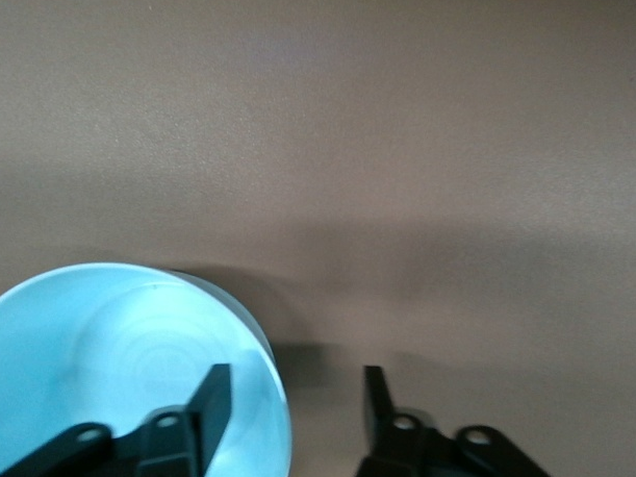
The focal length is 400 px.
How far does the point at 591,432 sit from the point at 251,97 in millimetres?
209

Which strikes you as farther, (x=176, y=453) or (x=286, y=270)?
(x=286, y=270)

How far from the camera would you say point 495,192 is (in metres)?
0.168

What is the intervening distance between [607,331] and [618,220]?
49mm

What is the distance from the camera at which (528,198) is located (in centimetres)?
16.8

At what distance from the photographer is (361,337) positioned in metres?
0.174

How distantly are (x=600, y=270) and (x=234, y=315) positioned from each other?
0.154 meters

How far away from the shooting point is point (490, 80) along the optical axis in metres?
0.164

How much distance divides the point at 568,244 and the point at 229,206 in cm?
14.5

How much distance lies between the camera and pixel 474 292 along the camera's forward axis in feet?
0.563

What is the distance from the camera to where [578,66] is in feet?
0.534

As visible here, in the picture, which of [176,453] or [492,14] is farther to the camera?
[492,14]

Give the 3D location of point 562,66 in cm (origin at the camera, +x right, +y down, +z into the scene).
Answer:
(10.1, -7.1, 16.3)

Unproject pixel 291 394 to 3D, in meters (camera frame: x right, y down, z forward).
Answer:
(-0.012, 0.069, 0.178)

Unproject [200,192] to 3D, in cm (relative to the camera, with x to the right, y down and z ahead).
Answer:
(-5.0, -1.9, 17.1)

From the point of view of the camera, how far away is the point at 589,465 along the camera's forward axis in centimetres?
17.7

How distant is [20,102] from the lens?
17.0 cm

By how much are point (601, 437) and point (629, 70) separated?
159 mm

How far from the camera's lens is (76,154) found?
171 mm

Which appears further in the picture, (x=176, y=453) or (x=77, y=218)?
(x=77, y=218)

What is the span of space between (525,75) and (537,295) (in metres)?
0.093
